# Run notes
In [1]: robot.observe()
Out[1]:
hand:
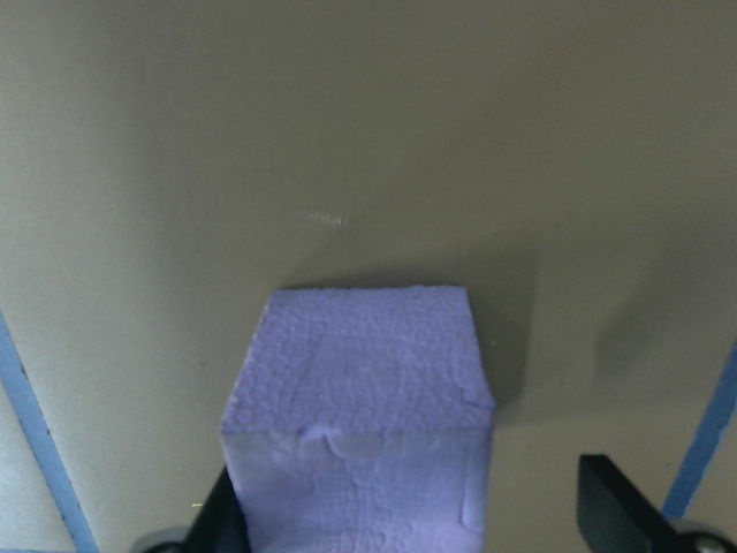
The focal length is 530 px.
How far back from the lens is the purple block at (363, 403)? about 11.5 cm
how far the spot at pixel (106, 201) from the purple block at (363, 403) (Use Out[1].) about 9.5 cm
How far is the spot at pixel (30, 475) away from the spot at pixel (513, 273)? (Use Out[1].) about 20.2 cm
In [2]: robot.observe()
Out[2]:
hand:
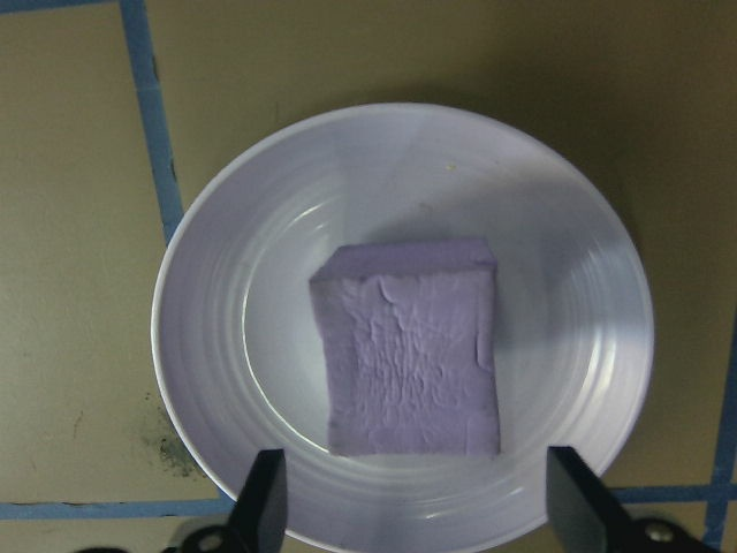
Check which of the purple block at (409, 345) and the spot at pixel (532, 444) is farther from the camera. the spot at pixel (532, 444)
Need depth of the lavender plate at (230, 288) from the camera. about 22.8 cm
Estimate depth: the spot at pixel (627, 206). about 21.6 cm
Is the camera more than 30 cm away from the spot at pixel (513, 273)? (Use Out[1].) no
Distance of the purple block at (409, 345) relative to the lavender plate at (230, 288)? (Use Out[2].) about 9.3 cm
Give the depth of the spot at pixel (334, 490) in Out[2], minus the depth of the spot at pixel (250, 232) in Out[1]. 10.2 cm
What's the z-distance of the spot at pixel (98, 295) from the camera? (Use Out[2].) about 24.2 cm
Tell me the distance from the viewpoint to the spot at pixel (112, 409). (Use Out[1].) about 19.1 cm
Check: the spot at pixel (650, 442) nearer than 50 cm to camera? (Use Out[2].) yes
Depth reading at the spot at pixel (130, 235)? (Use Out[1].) about 15.6 cm
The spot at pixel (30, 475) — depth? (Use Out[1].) about 21.1 cm
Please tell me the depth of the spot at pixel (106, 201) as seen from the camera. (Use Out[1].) about 15.1 cm
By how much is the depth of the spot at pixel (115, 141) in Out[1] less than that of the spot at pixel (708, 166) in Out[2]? 6.8 cm
